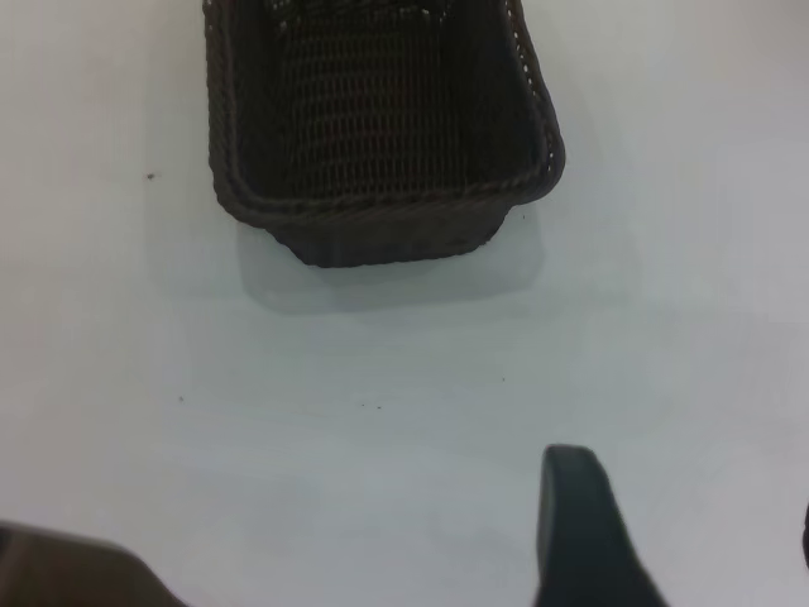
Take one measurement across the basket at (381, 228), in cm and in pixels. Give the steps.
Physical size ~ 19.1 cm
Edges: (209, 134), (560, 134)
Size in pixels = 560 - 209 = 351 px
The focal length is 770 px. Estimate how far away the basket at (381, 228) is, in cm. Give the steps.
Distance = focal length * physical size / size in pixels = 770 * 19.1 / 351 = 41.9 cm
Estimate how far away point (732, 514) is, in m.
0.439
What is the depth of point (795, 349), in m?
0.492
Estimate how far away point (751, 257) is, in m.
0.527
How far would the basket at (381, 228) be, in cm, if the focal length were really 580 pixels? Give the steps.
Distance = focal length * physical size / size in pixels = 580 * 19.1 / 351 = 31.6 cm
